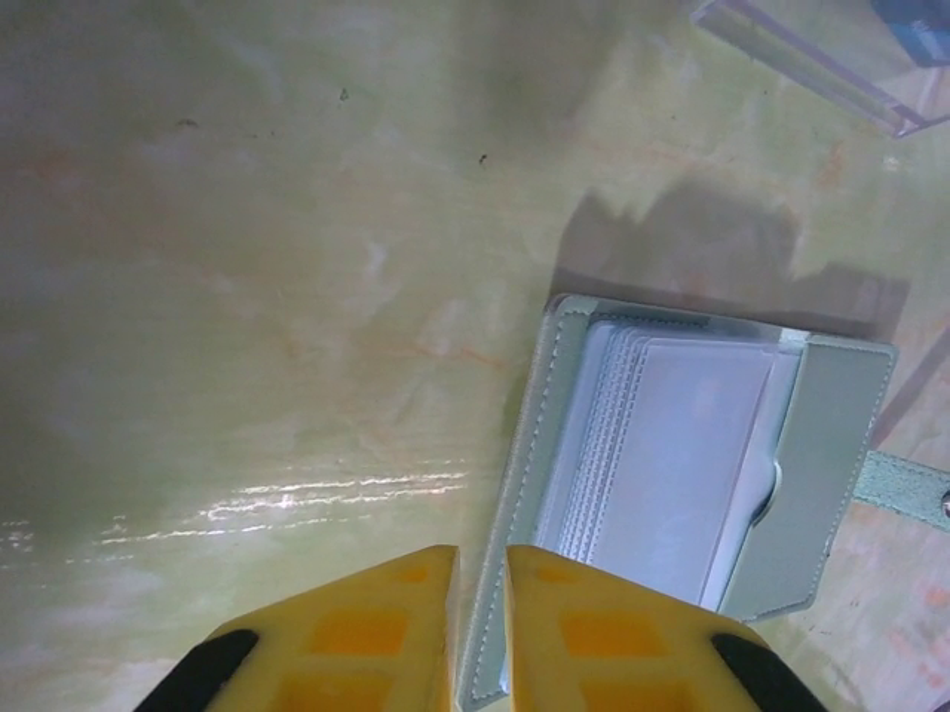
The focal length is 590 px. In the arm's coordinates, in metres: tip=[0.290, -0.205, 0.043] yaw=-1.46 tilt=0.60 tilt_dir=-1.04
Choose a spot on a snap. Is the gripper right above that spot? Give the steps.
Snap: pixel (946, 505)
Where the gripper would land: (403, 463)
Gap right in the image ≈ 0.197 m
Gap up in the image ≈ -0.053 m
Image right, in the arm's axes = (cos(yaw), sin(yaw)) = (cos(-1.46), sin(-1.46)) = (0.111, -0.994)
Image up, in the arm's axes = (-sin(yaw), cos(yaw)) = (0.994, 0.111)
Move = gap right × image right + gap up × image up = 0.197 × (0.111, -0.994) + (-0.053) × (0.994, 0.111) = (-0.031, -0.202) m
New position = tip + move = (0.290, -0.205) + (-0.031, -0.202) = (0.259, -0.407) m
Length of the move = √((-0.031)² + (-0.202)²) = 0.204 m
Lined up (within 0.02 m)? 0.204 ≥ 0.02, so no
